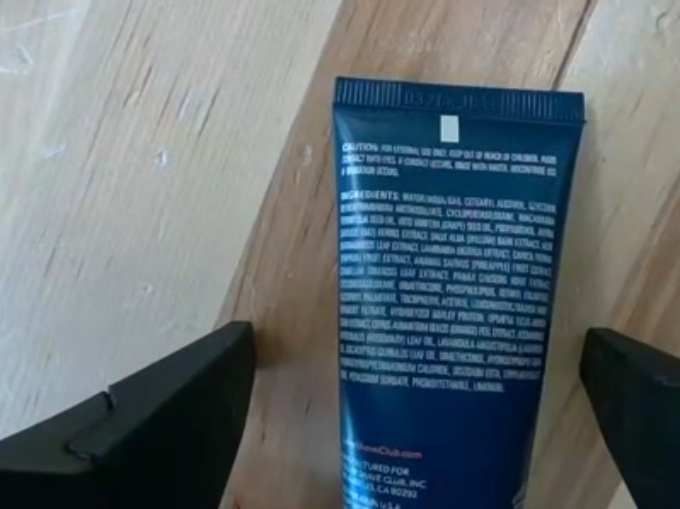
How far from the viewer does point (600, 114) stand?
0.100 meters

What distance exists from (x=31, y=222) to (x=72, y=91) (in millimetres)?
26

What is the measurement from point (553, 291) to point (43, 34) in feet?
0.338

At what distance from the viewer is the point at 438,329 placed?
0.291 ft

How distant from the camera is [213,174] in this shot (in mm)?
106

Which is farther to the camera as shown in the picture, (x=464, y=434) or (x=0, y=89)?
(x=0, y=89)

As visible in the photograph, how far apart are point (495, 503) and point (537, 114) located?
6.6cm

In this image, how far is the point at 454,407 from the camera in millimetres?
87

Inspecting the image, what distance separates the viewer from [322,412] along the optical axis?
11.0cm

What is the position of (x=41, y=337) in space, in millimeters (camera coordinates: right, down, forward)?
(-58, 16, 111)

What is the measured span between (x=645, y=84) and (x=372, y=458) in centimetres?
8.3

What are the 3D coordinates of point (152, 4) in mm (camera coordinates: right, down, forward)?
(-34, -46, 103)

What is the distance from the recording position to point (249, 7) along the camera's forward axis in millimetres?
102

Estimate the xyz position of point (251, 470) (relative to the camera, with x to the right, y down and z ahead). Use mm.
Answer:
(-18, 44, 112)

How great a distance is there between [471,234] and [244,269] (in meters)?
0.044

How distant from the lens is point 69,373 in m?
0.112

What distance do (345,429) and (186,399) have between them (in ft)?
0.093

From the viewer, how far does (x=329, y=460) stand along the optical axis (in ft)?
0.363

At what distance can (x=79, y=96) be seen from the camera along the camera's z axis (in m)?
0.106
